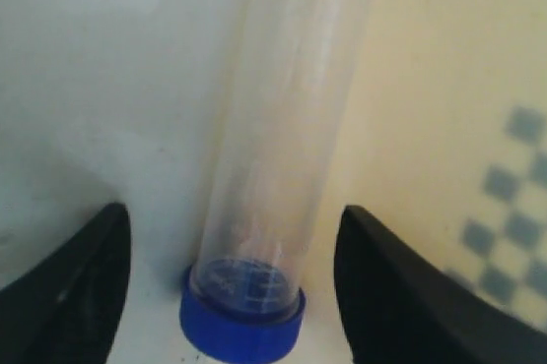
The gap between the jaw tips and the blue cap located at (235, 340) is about 2.7 cm.
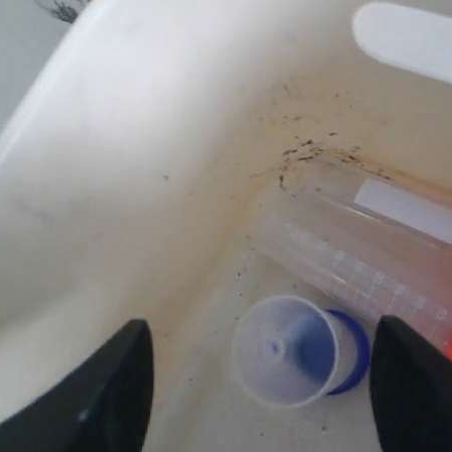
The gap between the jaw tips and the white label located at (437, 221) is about 13.6 cm.
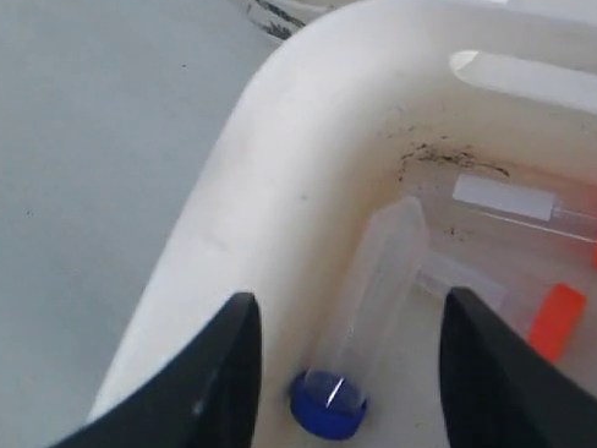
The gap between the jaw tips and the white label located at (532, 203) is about 18.7 cm.
